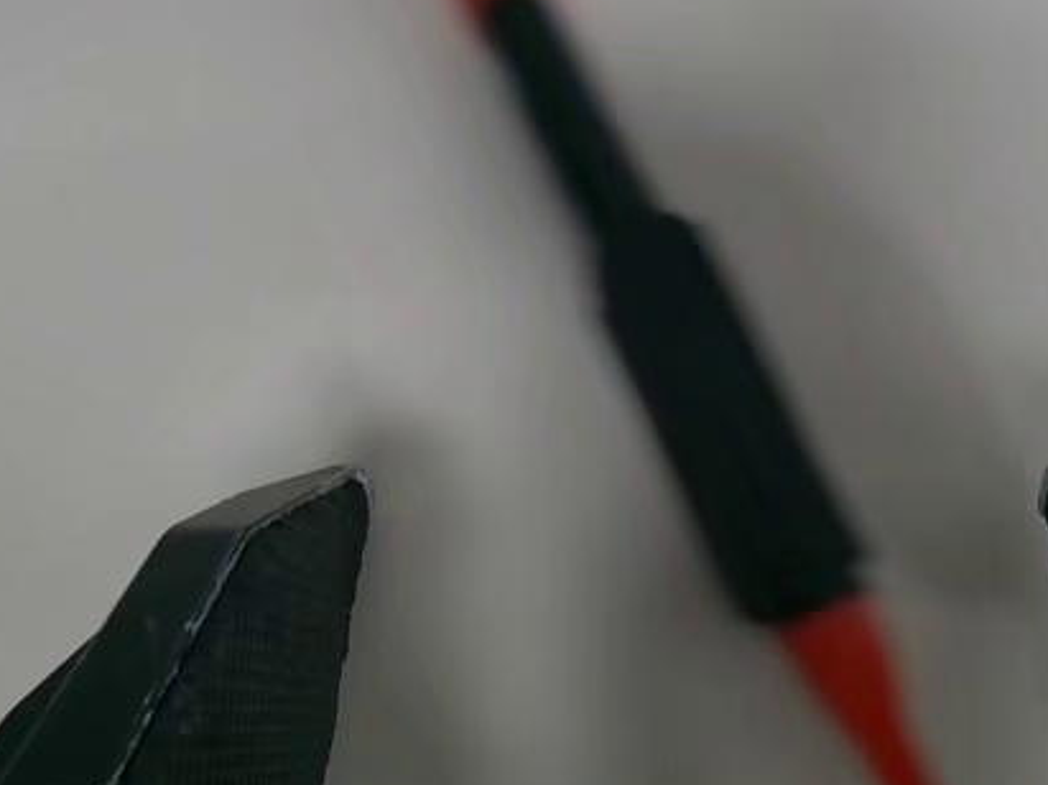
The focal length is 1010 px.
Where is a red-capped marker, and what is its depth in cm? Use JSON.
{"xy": [773, 523], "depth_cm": 10.2}
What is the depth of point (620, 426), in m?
0.111
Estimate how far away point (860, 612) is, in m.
0.101
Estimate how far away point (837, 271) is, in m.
0.114
